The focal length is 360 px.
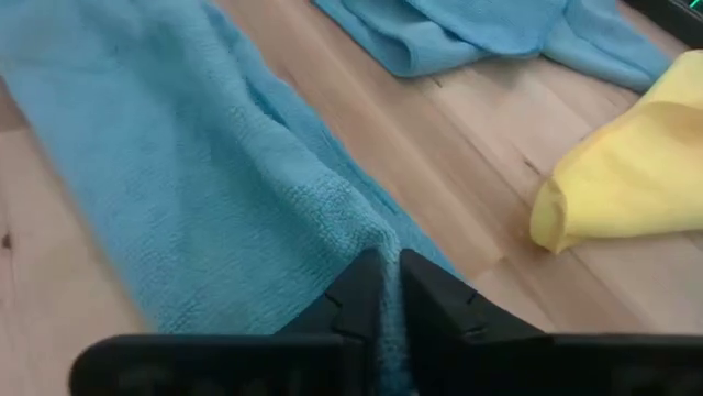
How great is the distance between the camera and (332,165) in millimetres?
162

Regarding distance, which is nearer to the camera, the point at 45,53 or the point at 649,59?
the point at 45,53

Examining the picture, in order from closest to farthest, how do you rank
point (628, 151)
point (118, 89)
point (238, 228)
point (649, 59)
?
point (238, 228), point (118, 89), point (628, 151), point (649, 59)

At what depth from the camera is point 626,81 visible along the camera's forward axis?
26.8cm

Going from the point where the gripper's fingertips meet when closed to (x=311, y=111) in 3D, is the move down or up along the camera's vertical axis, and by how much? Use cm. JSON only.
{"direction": "up", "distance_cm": 6.2}

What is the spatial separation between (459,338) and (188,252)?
0.336 ft

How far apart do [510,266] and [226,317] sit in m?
0.120

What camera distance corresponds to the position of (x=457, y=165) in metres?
0.187

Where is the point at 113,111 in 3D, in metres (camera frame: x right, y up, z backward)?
(-0.102, 0.038, -0.151)

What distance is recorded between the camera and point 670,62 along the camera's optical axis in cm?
30.0

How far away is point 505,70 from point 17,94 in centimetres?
26.9

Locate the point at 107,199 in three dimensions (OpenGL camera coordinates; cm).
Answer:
(-9.2, 0.0, -13.2)

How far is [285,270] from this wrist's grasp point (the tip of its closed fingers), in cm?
4.1

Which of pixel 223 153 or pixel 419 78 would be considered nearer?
pixel 223 153

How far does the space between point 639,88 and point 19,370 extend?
0.380 meters

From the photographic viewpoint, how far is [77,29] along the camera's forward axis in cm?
16.6

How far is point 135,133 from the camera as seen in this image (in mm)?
148

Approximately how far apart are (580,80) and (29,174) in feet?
1.078

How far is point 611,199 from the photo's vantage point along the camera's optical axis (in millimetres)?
173

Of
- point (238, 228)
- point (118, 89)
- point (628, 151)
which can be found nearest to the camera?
point (238, 228)

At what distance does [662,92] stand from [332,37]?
0.229 meters

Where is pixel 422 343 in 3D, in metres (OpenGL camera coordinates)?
(0.016, -0.033, -0.082)

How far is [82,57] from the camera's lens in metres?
0.161

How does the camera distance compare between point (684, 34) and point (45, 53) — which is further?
point (684, 34)

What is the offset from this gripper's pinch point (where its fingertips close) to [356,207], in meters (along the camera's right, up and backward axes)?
(-0.010, 0.016, -0.014)

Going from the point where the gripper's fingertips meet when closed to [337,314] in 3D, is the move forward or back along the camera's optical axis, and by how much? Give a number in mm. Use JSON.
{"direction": "back", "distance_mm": 44}

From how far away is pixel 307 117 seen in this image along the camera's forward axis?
172mm
